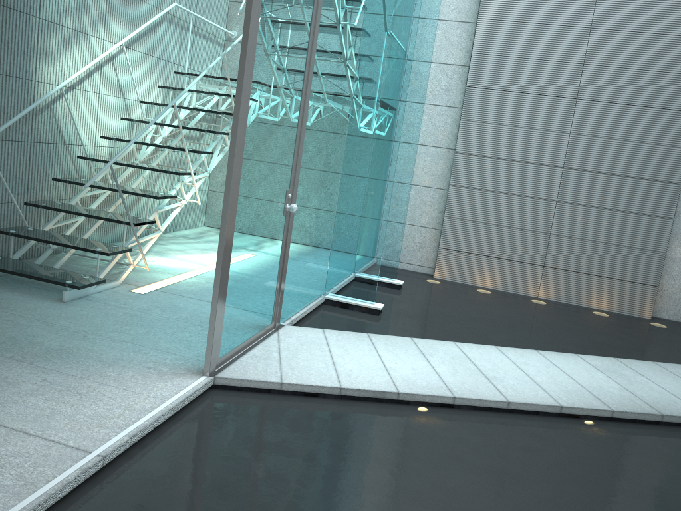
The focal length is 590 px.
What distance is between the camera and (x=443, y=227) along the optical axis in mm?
5736

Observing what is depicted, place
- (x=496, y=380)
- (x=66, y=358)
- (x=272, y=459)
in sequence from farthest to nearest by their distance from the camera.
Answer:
(x=496, y=380) → (x=66, y=358) → (x=272, y=459)

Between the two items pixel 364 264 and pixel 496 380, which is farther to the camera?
pixel 364 264

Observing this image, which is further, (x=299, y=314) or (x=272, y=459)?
(x=299, y=314)

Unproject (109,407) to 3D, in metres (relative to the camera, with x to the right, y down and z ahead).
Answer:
(-0.85, 0.64, 2.18)

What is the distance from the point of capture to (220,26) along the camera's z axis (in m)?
6.16

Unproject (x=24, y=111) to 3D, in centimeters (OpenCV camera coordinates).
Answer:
(-200, -78, 373)

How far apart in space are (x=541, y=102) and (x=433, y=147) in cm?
109

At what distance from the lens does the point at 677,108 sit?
5121 millimetres

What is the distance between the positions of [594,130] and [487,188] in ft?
3.51

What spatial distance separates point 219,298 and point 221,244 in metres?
0.24

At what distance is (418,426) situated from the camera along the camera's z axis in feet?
8.28

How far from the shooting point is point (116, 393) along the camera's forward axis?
230 centimetres

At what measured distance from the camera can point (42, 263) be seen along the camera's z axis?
403 cm

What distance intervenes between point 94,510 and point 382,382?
143cm

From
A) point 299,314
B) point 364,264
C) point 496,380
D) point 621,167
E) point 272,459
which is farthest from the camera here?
point 621,167

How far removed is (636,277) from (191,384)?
4.38 metres

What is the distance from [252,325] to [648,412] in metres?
2.01

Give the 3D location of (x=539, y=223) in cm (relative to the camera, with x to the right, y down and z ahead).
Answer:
(186, -11, 551)

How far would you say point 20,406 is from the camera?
6.86 ft

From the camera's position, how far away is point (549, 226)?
5.48m

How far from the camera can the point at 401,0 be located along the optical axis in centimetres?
396

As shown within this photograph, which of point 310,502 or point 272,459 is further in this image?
point 272,459
